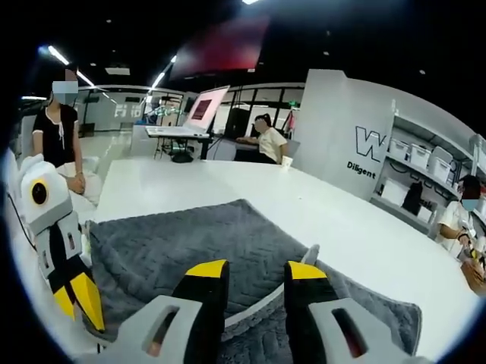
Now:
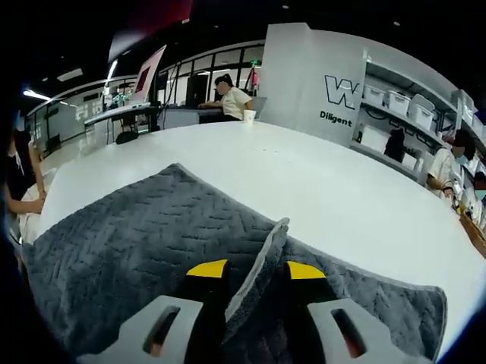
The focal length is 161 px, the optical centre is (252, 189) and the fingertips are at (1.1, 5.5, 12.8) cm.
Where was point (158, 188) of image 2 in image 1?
[229, 215]
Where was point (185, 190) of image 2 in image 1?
[252, 220]
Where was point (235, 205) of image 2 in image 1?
[283, 234]
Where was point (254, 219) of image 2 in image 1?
[296, 244]
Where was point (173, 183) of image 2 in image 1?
[242, 213]
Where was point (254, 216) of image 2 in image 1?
[295, 243]
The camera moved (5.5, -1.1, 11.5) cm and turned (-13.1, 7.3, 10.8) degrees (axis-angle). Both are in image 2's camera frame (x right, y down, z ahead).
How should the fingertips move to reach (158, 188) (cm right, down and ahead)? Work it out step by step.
Match in image 1: (229, 215)
Lens distortion: too large to triangulate
Estimated depth ~ 19.9 cm
Right of the camera ~ -13.3 cm
Down from the camera ~ -0.2 cm
Offset = (right, down, depth) - fingertips = (-13.3, -0.2, 19.9) - (1.1, 5.5, 12.8) = (-14.4, -5.7, 7.1) cm
Is that point where the fingertips would close? no
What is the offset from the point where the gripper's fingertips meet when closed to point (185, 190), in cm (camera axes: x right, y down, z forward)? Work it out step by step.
Match in image 1: (252, 220)
Lens distortion: too large to triangulate
Estimated depth ~ 20.4 cm
Right of the camera ~ -9.0 cm
Down from the camera ~ 0.1 cm
Offset = (right, down, depth) - fingertips = (-9.0, 0.1, 20.4) - (1.1, 5.5, 12.8) = (-10.1, -5.4, 7.6) cm
Is that point where the fingertips would close? no
